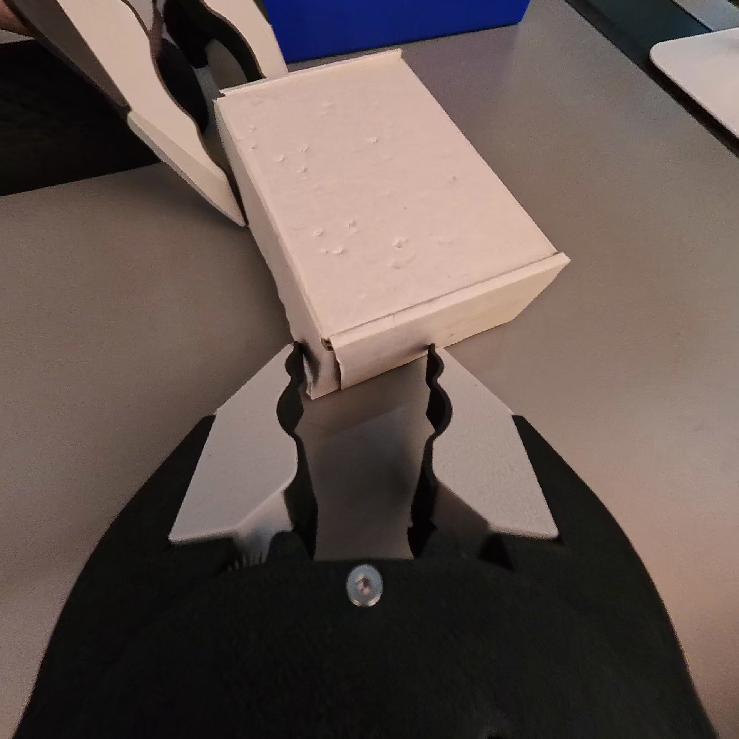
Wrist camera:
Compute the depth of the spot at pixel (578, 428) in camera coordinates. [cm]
Approx. 15.7cm

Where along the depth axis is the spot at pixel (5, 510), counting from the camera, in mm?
Approx. 132mm

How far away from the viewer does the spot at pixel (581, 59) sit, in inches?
Approx. 10.9in

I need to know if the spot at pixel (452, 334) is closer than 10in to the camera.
Yes

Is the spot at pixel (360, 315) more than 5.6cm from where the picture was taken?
Yes

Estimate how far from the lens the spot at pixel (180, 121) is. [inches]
Approx. 5.9in

